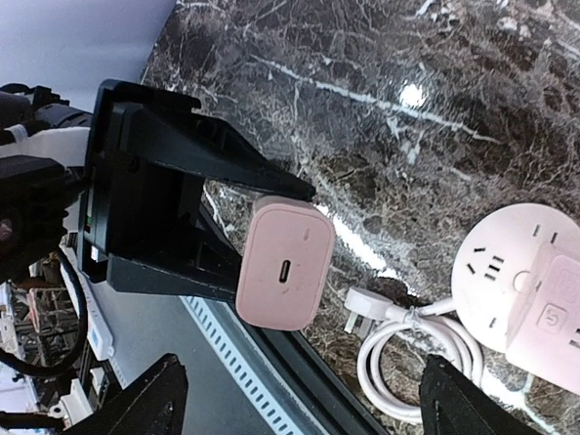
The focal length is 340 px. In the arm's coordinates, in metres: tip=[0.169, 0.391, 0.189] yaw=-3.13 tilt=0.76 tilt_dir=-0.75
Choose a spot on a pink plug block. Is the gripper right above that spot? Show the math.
Pink plug block: pixel (567, 318)
Going straight down, the gripper lands at: (436, 281)
Error right in the image ≈ 0.087 m
Error up in the image ≈ -0.001 m
Image right, in the arm's axes = (cos(yaw), sin(yaw)) = (cos(-3.13), sin(-3.13)) = (-1.000, -0.012)
Image up, in the arm's axes = (-sin(yaw), cos(yaw)) = (0.012, -1.000)
Move = error right * image right + error up * image up = 0.087 * (-1.000, -0.012) + (-0.001) * (0.012, -1.000) = (-0.087, 0.000) m
New position = tip + move = (0.169, 0.391) + (-0.087, 0.000) = (0.082, 0.391) m
Length of the move = sqrt((-0.087)^2 + 0.000^2) = 0.087 m
Lined up (within 0.02 m)? 0.087 >= 0.02, so no
